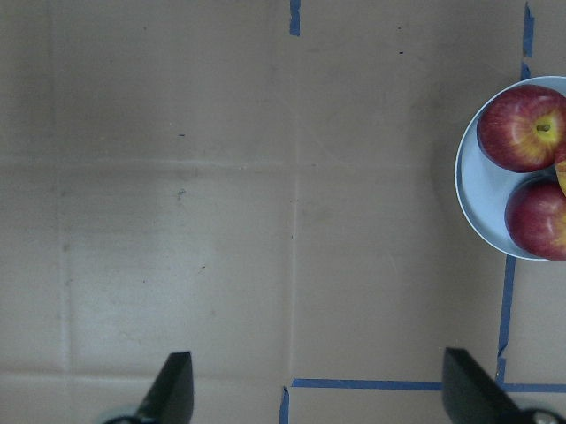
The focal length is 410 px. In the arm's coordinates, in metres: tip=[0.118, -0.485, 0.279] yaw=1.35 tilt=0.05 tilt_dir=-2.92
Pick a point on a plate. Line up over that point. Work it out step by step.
Plate: at (478, 203)
Going straight down, the gripper lands at: (302, 253)
Offset right in the image ≈ 0.181 m
Offset up in the image ≈ 0.052 m
Image right, in the arm's axes = (cos(yaw), sin(yaw)) = (cos(1.35), sin(1.35)) = (0.219, 0.976)
Image up, in the arm's axes = (-sin(yaw), cos(yaw)) = (-0.976, 0.219)
Move = offset right · image right + offset up · image up = 0.181 · (0.219, 0.976) + 0.052 · (-0.976, 0.219) = (-0.011, 0.188) m
New position = tip + move = (0.118, -0.485) + (-0.011, 0.188) = (0.107, -0.297) m
Length of the move = √((-0.011)² + 0.188²) = 0.188 m
Lined up already (within 0.02 m)? 0.188 ≥ 0.02, so no
